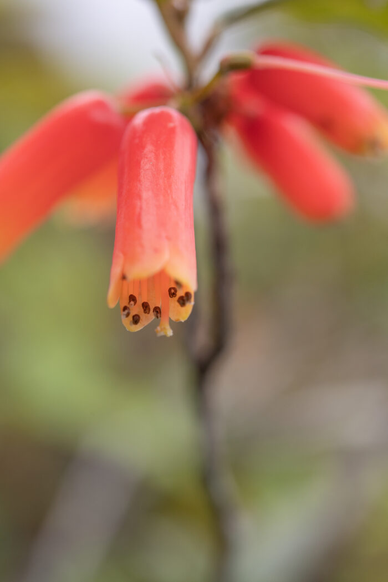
Query: What size is the flower tube at (154, 222) along its longest edge? No need to be exact. Answer in a sentence.
Result: End to end, the flower tube at (154, 222) spans about 26 millimeters.
Query: Determine the physical width of the flower tube at (154, 222). No need to be exact. Answer in a sentence.
Result: Edge to edge, the flower tube at (154, 222) spans 9 millimeters.
